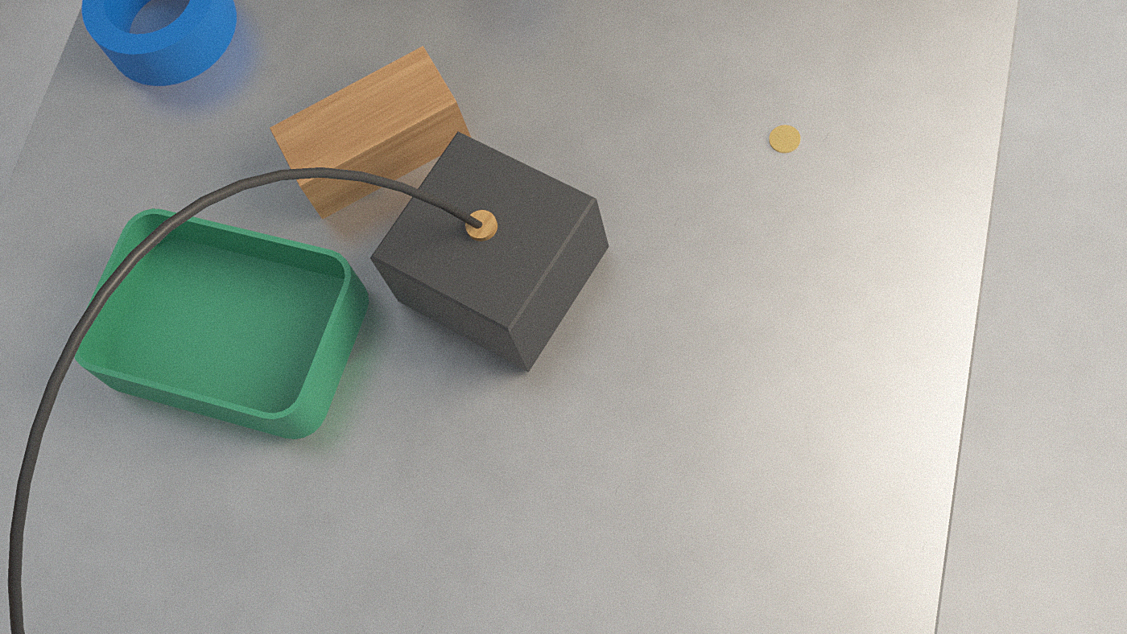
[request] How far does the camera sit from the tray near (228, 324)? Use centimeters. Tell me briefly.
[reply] 103.6 centimeters or so.
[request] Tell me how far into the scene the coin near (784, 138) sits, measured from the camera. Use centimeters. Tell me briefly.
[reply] I'd say 103.0 centimeters.
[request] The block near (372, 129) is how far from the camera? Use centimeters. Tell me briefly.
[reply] Estimated at 102.1 centimeters.
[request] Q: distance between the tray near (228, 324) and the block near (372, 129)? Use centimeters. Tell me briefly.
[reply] Roughly 18.5 centimeters.
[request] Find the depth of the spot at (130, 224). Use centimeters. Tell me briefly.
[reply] Looks like 102.9 centimeters.
